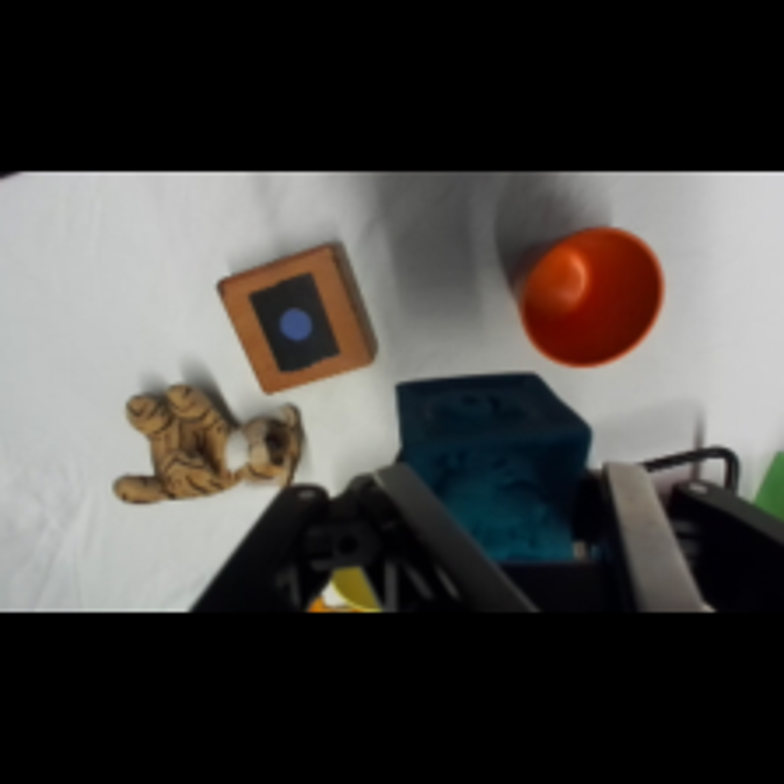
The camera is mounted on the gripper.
Input: Is the orange cup at (589, 295) neither left of the centre nor in the exact middle of the photo?
Output: yes
Input: Cropping steadily from the left border, which object starts losing pixels first: the wooden block at (295, 316) or the blue cube at (491, 453)?
Output: the wooden block
Input: Sweeping the orange cup at (589, 295) farther from the wooden block at (295, 316): fingers go on which side of the orange cup at (589, 295), right or left, in the camera view?
Output: left
